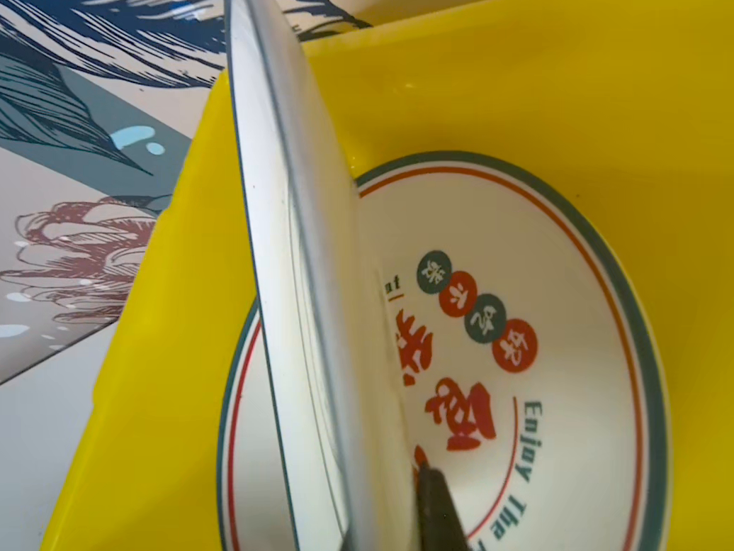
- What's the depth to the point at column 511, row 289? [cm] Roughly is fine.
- I'd estimate 18 centimeters.
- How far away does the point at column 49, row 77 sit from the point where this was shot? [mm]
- Around 250 millimeters.
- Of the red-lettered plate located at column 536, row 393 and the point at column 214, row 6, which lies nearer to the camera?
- I'd say the red-lettered plate located at column 536, row 393.
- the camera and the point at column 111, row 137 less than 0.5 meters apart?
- yes
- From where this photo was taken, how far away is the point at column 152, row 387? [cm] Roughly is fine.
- About 24 centimeters from the camera.
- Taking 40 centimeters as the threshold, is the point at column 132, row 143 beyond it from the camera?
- no
